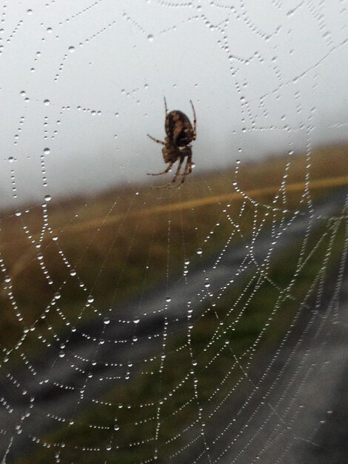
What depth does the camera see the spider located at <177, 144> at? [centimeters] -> The depth is 16.4 cm.
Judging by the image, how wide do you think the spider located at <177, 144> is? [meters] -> 0.009 m, roughly.
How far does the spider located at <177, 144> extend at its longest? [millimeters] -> Roughly 19 mm at its longest.
